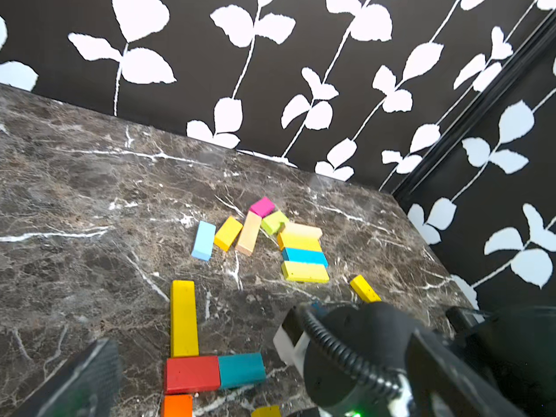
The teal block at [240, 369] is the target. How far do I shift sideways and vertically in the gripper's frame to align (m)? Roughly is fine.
0.02 to the left; 0.26 down

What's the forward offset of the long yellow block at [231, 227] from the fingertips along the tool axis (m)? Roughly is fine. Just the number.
0.37

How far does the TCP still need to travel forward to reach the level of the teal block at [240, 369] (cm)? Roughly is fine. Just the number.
16

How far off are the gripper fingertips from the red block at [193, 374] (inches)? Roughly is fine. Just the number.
11

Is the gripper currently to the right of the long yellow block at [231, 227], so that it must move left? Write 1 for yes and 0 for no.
1

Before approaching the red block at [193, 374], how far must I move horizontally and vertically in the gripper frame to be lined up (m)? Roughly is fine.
0.07 to the left; 0.24 down

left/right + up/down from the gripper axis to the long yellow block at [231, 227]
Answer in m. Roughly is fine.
0.05 to the left; 0.22 down

